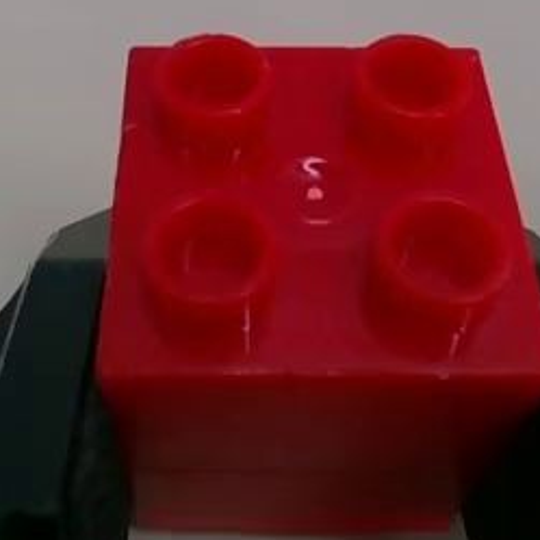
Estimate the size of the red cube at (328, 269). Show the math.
Actual span ≈ 4.4 cm
Opposite edges: (328, 48), (328, 532)
Apparent span = 532 − 48 = 484 px
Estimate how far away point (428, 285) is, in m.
0.061
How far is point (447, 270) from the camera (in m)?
0.064
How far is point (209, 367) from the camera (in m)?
0.060
